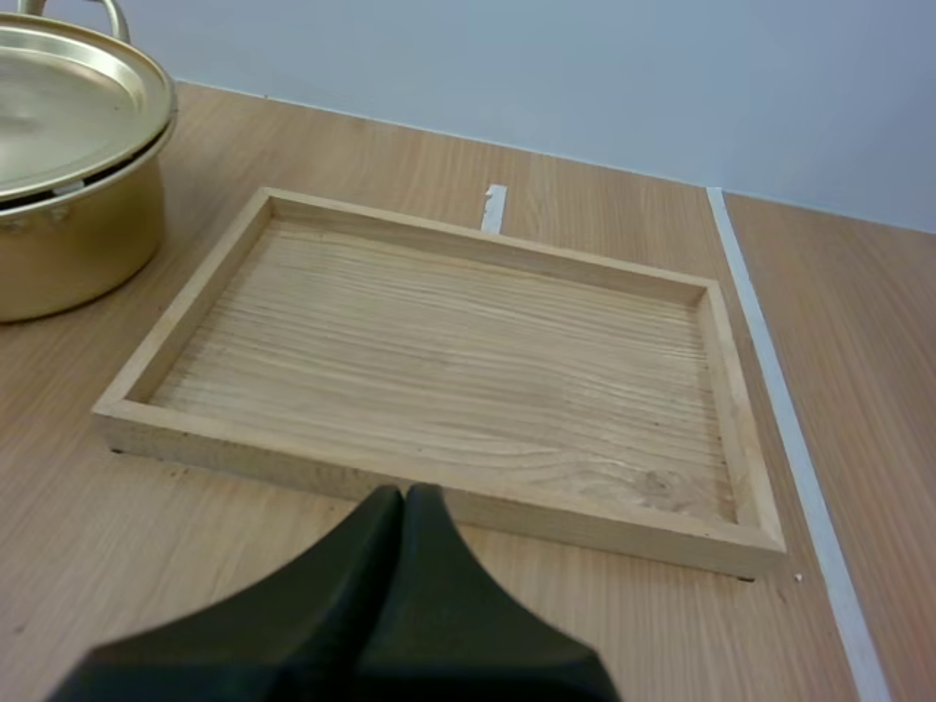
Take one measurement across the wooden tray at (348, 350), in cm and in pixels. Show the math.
Physical size ≈ 26.2 cm
Opposite edges: (165, 314), (757, 435)
Apparent size = √((757 - 165)² + (435 - 314)²) = 604 px
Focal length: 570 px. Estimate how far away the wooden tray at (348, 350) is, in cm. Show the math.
Depth = focal length × physical size / apparent size = 570 × 26.2 / 604 = 24.7 cm
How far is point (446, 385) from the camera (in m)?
0.260
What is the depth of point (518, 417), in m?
0.254
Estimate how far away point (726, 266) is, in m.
0.371
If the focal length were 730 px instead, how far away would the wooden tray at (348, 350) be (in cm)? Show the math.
Depth = focal length × physical size / apparent size = 730 × 26.2 / 604 = 31.7 cm
